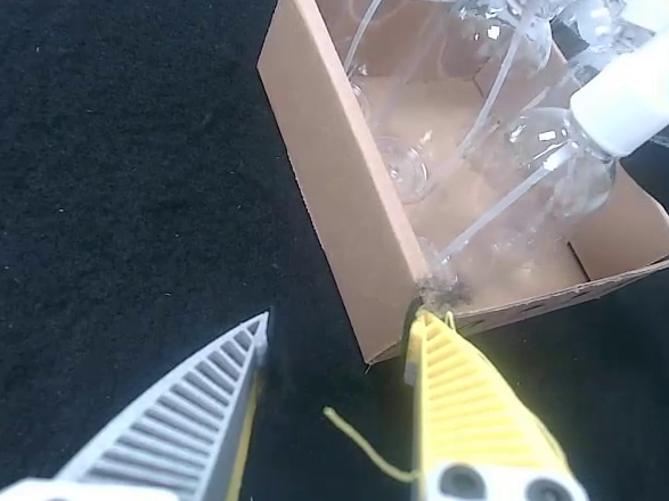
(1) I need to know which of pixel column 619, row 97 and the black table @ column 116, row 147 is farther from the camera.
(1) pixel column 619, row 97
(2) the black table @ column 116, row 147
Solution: 2
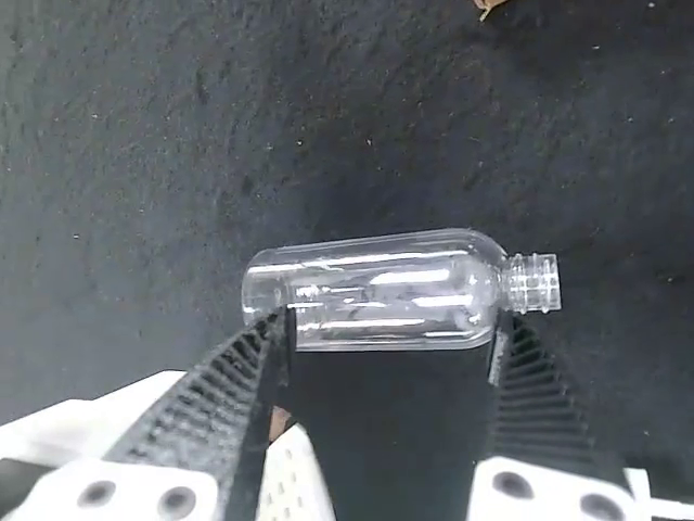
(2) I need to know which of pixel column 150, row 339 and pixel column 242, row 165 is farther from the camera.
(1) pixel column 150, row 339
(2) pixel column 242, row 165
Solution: 1
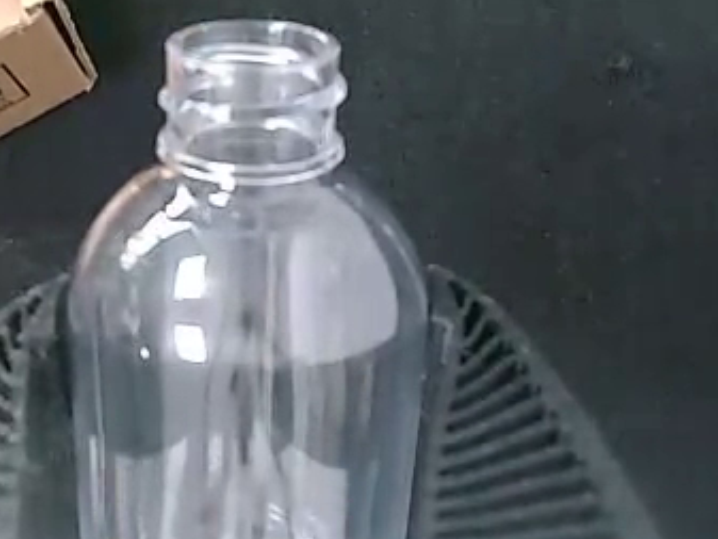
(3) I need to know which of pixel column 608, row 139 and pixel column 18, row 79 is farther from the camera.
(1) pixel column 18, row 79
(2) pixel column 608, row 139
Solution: 2
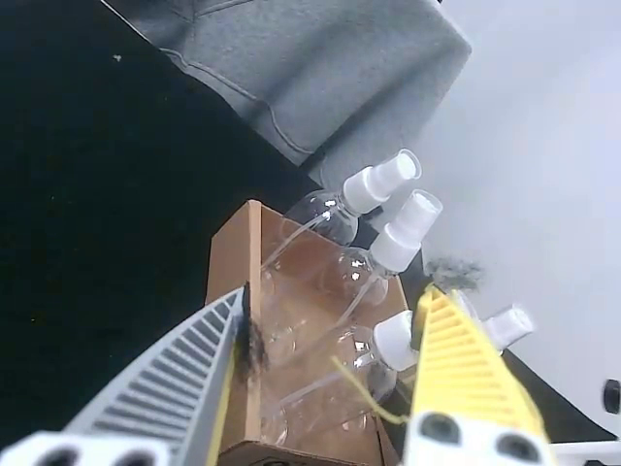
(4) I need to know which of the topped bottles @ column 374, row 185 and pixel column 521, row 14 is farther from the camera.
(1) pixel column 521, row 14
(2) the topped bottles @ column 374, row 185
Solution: 1
